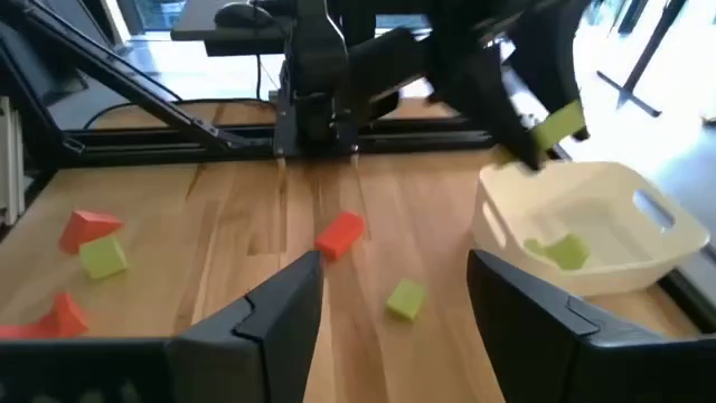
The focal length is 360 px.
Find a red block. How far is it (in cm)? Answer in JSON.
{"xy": [347, 228], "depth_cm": 43.0}
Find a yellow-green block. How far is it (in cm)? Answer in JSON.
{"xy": [103, 258], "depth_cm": 37.0}
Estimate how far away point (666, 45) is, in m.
2.937
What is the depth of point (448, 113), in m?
0.665
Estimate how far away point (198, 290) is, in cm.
37.3
